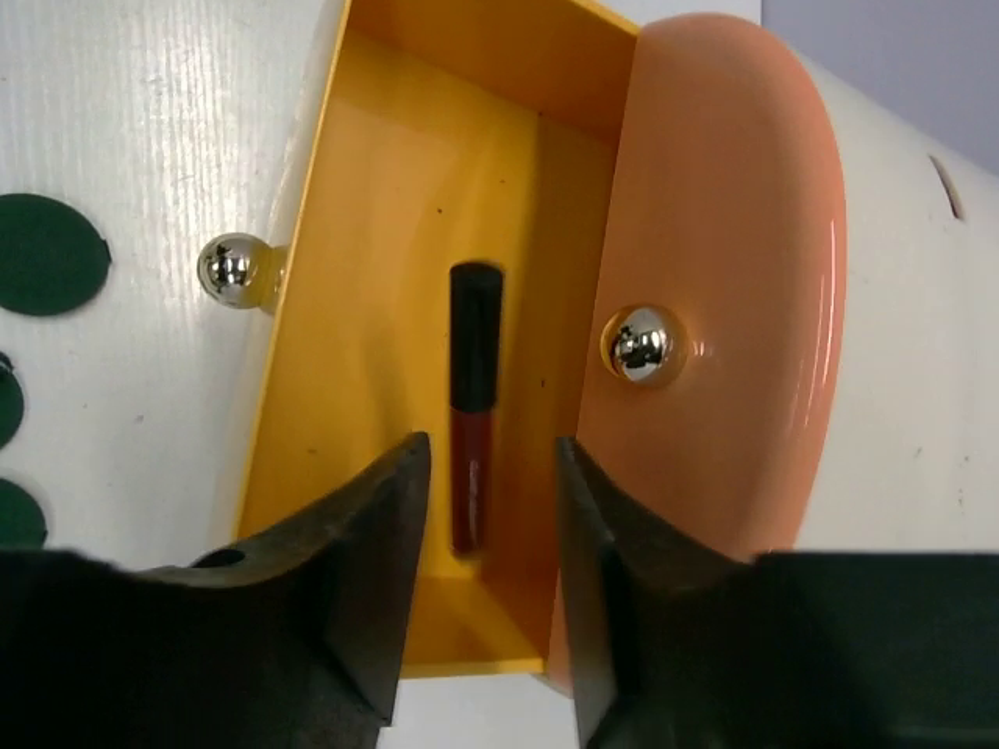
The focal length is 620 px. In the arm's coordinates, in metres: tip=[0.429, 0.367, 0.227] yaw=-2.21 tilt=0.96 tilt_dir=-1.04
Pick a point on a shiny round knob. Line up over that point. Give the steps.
Shiny round knob: pixel (643, 344)
Going straight down, the gripper lands at: (370, 414)
Gap right in the image ≈ 0.038 m
Gap up in the image ≈ 0.026 m
Image right, in the arm's axes = (cos(yaw), sin(yaw)) = (cos(-2.21), sin(-2.21)) = (-0.597, -0.803)
Image up, in the arm's axes = (-sin(yaw), cos(yaw)) = (0.803, -0.597)
Move = gap right × image right + gap up × image up = 0.038 × (-0.597, -0.803) + 0.026 × (0.803, -0.597) = (-0.002, -0.046) m
Target = tip + move = (0.429, 0.367) + (-0.002, -0.046) = (0.427, 0.321) m
Distance to move = √((-0.002)² + (-0.046)²) = 0.046 m
Lined up to begin with (within 0.02 m)? 0.046 ≥ 0.02, so no
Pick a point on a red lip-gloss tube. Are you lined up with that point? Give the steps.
Red lip-gloss tube: pixel (479, 281)
Going straight down, the gripper lands at: (370, 414)
Gap right in the image ≈ -0.008 m (as if seen from straight overhead; perspective puts the point's pixel right of the landing spot)
Gap up in the image ≈ 0.039 m
Image right, in the arm's axes = (cos(yaw), sin(yaw)) = (cos(-2.21), sin(-2.21)) = (-0.597, -0.803)
Image up, in the arm's axes = (-sin(yaw), cos(yaw)) = (0.803, -0.597)
Move = gap right × image right + gap up × image up = -0.008 × (-0.597, -0.803) + 0.039 × (0.803, -0.597) = (0.036, -0.017) m
Target = tip + move = (0.429, 0.367) + (0.036, -0.017) = (0.465, 0.350) m
Distance to move = √(0.036² + (-0.017)²) = 0.040 m
Lined up (within 0.02 m)? 0.040 ≥ 0.02, so no
